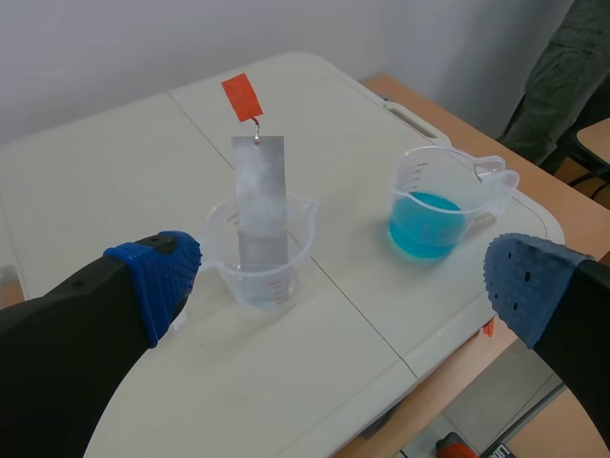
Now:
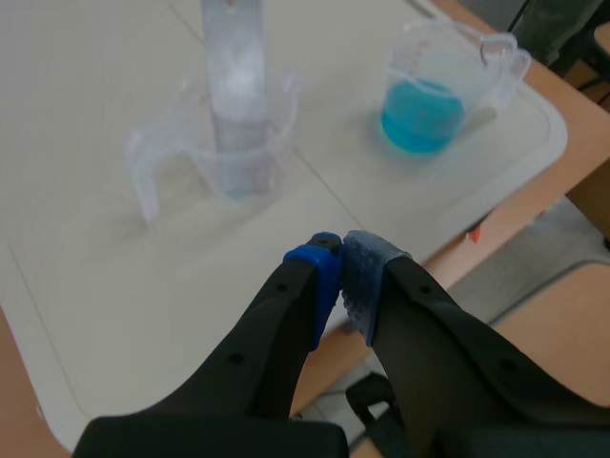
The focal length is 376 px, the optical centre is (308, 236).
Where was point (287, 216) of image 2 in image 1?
[306, 322]
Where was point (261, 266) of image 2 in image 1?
[282, 374]
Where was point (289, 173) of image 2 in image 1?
[306, 280]
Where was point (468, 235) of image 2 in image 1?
[482, 330]
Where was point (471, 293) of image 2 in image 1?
[493, 385]
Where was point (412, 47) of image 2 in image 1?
[413, 167]
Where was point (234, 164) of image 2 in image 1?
[257, 275]
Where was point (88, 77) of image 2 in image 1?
[127, 196]
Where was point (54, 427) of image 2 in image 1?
out of view
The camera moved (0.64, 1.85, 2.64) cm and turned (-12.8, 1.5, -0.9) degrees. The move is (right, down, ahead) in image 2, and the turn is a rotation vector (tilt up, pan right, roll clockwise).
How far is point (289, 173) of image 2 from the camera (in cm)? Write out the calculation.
Match in image 1: (306, 280)
Lens distortion: small
Without the rotation = (306, 280) rotated by (12.8, -1.5, 0.9) degrees = (296, 196)
Disparity in y = 196 - 173 = 23 px
Pixels from centre = 196 - 236 = -40 px
Depth = (focal length * move down - pixels from centre * move ahead) / disparity = (376 * 1.85 - (-40) * 2.64) / 23 = (695.6 - (-105.6)) / 23 = 801.2 / 23 = 34.8 cm
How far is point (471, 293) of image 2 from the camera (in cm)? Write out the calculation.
Match in image 1: (493, 385)
Lens distortion: small
Without the rotation = (493, 385) rotated by (12.8, -1.5, 0.9) degrees = (469, 296)
Disparity in y = 296 - 293 = 3 px, too small to triangulate
Depth by eye: about 116.5 cm
